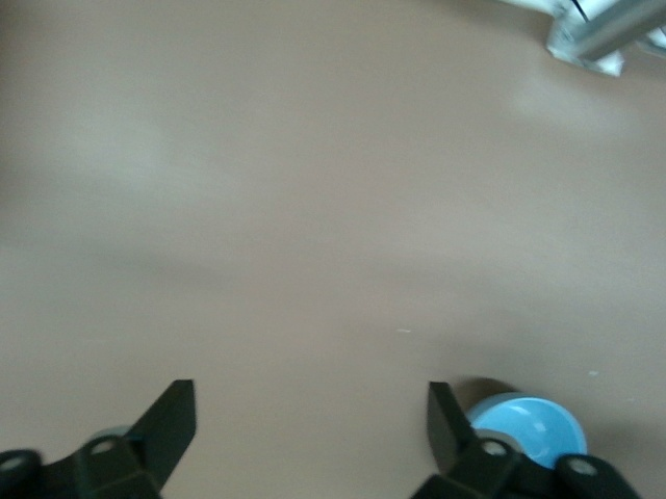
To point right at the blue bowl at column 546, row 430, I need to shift 246 millimetres to the right and 161 millimetres down.
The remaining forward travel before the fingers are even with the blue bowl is 272 millimetres.
